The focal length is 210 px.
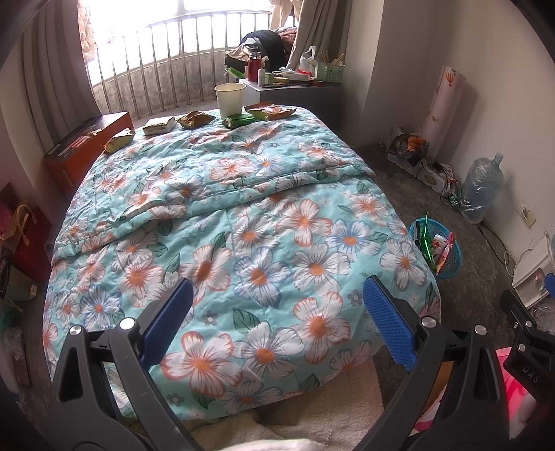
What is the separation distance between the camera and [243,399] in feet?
0.525

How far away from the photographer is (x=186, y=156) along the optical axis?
0.357 m

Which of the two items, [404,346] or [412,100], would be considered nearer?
[404,346]

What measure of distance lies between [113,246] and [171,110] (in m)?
2.188

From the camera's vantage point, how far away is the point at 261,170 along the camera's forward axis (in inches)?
13.13

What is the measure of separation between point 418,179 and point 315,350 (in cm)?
142.1

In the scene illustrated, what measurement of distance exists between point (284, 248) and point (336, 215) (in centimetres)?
8.9

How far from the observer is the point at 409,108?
1288 millimetres

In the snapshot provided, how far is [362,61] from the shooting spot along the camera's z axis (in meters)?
0.998

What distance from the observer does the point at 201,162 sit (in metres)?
0.347

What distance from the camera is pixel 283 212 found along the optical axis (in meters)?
0.294

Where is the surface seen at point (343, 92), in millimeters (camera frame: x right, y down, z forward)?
(456, -900, 1261)

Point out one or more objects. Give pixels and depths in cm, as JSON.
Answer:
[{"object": "white paper cup", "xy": [230, 101], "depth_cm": 43.0}, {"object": "crumpled wrapper", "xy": [196, 120], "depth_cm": 44.4}, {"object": "floral quilt", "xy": [243, 215], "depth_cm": 28.8}, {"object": "small box", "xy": [160, 126], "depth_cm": 42.2}, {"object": "large snack packet", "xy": [272, 112], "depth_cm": 47.3}, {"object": "green wrapper", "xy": [241, 120], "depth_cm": 44.4}]

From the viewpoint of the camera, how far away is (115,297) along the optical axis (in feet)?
0.635

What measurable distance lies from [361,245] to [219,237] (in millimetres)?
178

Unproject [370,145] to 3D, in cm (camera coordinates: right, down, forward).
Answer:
(69.4, -56.7, 143.9)

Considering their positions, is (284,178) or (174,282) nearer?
(174,282)

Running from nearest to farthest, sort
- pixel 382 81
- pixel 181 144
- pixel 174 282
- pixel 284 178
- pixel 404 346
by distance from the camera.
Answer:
pixel 404 346
pixel 174 282
pixel 284 178
pixel 181 144
pixel 382 81
